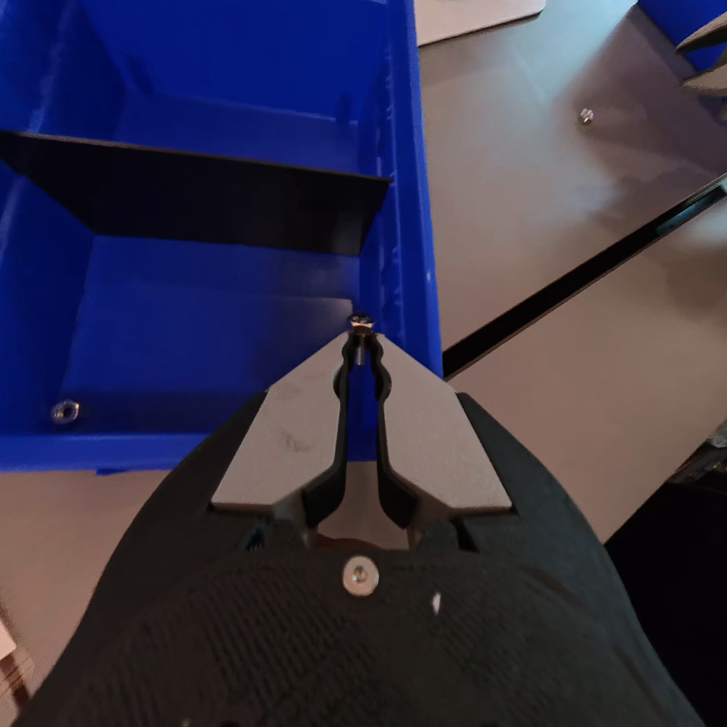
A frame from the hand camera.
The camera is separated from the point at 120,443 by 5 in.
The real-world distance between the point at 287,281 and the point at 35,432 is approximately 7 in.
The camera is separated from the point at 666,554 by 12 in.
Between the point at 432,312 and the point at 52,99, the lens is nearest to the point at 432,312.
The distance between the camera and the point at 86,364 comes out to 7 in.
The camera sees the point at 287,281 at a depth of 9 in.
Along the camera's viewing axis, the point at 35,432 is 7 in out.
From the point at 120,443 to the point at 432,312 it is 6 in.
